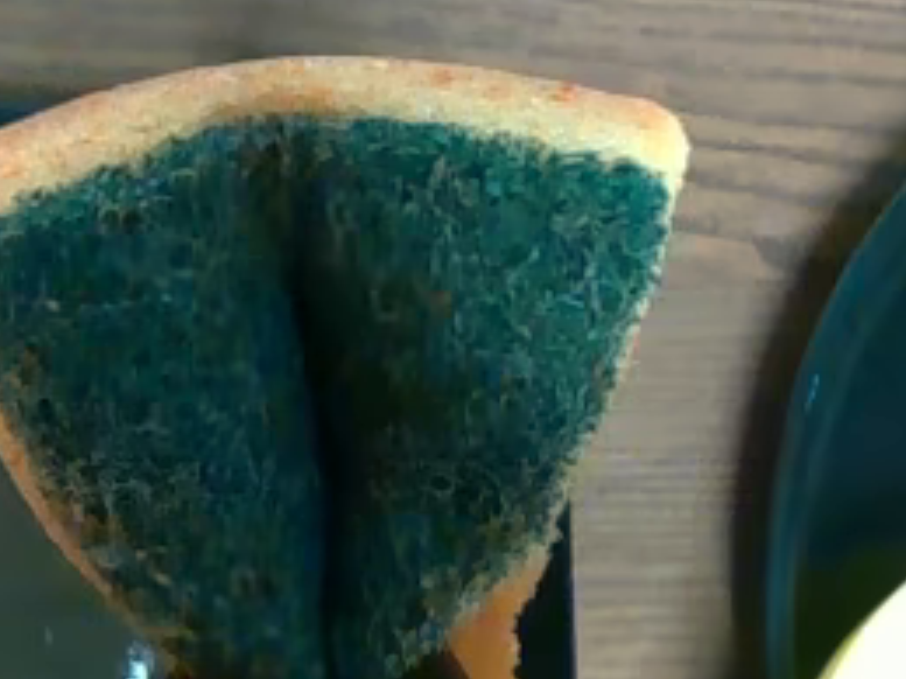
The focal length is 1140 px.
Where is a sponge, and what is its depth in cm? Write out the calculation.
Position in the image: (292, 267)
Edge pixels: (50, 527), (542, 80)
Span in pixels = √((542 - 50)² + (527 - 80)²) = 665 px
True span ≈ 4.5 cm
Depth = focal length × true span / span in pixels = 1140 × 4.5 / 665 = 7.7 cm
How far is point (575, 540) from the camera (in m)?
0.29
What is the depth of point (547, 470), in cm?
7.8
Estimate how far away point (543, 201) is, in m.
0.07
